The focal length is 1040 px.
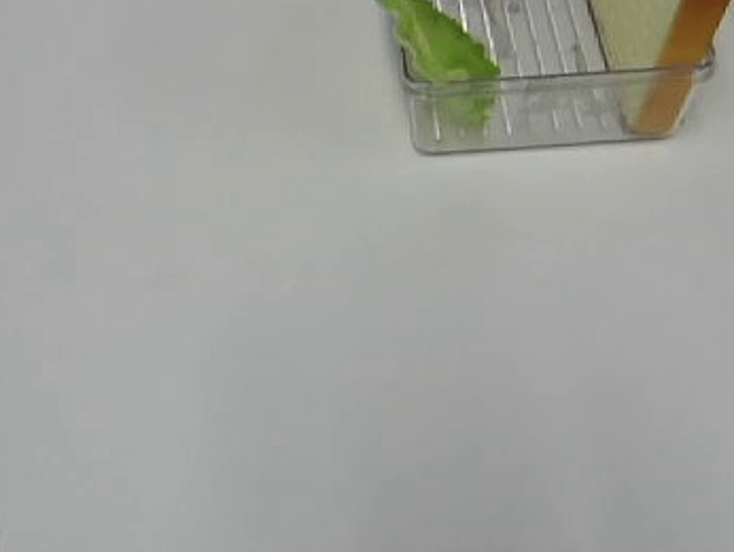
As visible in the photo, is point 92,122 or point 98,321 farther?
point 92,122

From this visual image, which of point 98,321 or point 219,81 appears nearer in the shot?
point 98,321

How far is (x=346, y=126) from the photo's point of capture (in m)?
0.480

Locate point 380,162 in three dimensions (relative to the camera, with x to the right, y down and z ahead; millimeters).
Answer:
(6, -51, 468)

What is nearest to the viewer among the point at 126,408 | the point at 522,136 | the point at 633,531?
the point at 633,531

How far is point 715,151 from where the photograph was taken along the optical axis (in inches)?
18.41

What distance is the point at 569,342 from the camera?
0.413 m

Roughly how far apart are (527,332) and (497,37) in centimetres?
17.0

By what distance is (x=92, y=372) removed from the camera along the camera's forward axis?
1.345 feet

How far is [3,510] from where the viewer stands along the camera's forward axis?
379 mm

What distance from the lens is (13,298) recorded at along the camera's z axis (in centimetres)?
43.0

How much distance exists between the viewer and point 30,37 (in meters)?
0.516

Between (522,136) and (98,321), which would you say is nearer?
(98,321)

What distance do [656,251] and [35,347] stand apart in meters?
0.255

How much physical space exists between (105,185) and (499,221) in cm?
17.3

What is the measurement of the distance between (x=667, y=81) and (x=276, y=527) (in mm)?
240

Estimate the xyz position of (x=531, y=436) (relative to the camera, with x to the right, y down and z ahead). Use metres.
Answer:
(0.061, 0.060, 0.390)

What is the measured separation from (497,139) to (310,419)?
0.519ft

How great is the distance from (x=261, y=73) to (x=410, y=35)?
0.275ft

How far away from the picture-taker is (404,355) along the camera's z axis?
1.348 feet

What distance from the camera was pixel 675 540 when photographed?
366mm

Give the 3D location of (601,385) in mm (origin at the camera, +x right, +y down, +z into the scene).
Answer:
(90, 42, 401)

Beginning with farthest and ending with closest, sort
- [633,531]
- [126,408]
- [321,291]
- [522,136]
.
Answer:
1. [522,136]
2. [321,291]
3. [126,408]
4. [633,531]
